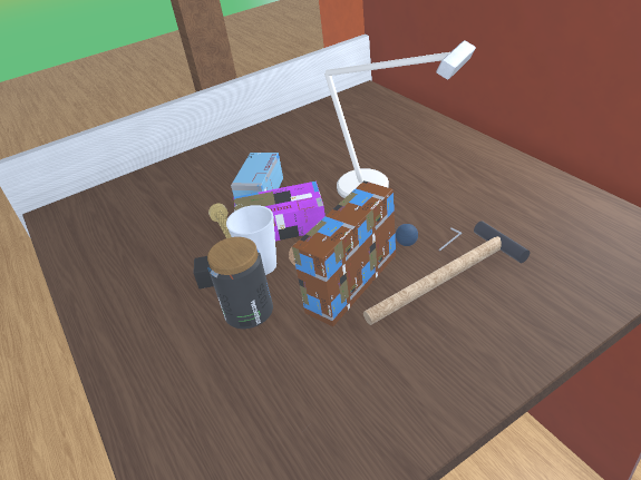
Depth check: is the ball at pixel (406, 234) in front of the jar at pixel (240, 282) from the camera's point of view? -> no
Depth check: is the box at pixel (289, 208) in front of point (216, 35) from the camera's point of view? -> yes
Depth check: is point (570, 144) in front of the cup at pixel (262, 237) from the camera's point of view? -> no
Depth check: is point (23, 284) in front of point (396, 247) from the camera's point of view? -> no
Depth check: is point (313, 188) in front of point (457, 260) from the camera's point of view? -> no
